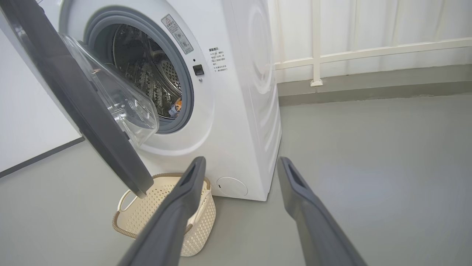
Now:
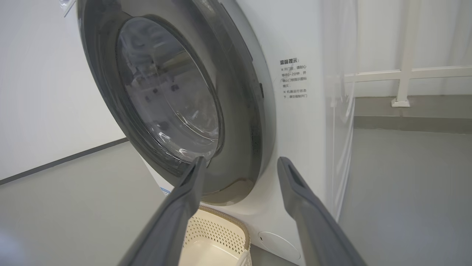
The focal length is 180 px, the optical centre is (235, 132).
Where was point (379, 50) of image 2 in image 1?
[296, 42]
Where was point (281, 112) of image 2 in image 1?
[215, 81]
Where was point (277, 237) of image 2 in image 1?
[230, 177]
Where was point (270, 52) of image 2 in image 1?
[202, 44]
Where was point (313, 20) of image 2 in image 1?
[221, 26]
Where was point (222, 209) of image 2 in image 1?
hidden
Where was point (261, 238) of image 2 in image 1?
[219, 185]
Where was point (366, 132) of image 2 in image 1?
[295, 107]
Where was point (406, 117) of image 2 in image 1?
[321, 93]
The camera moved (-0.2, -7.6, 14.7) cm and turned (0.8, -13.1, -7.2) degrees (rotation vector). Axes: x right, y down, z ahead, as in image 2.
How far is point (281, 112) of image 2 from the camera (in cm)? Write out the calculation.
In image 1: (215, 81)
Lens distortion: small
Corrected for the turn = (215, 81) rotated by (-0.8, 13.1, 7.2) degrees = (263, 84)
Shift in y = 84 - 112 = -28 px
Pixels from centre = 84 - 132 = -48 px
Depth = (focal length * move down - pixels from centre * move ahead) / shift = (180 * (-7.6) - (-48) * 14.7) / (-28) = (-1368 - (-705.6)) / (-28) = -662.4 / (-28) = 23.7 cm
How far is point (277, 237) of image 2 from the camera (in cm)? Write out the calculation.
In image 1: (230, 177)
Lens distortion: small
Corrected for the turn = (230, 177) rotated by (-0.8, 13.1, 7.2) degrees = (266, 182)
Shift in y = 182 - 237 = -55 px
Pixels from centre = 182 - 132 = 50 px
Depth = (focal length * move down - pixels from centre * move ahead) / shift = (180 * (-7.6) - 50 * 14.7) / (-55) = (-1368 - 735) / (-55) = -2103 / (-55) = 38.2 cm
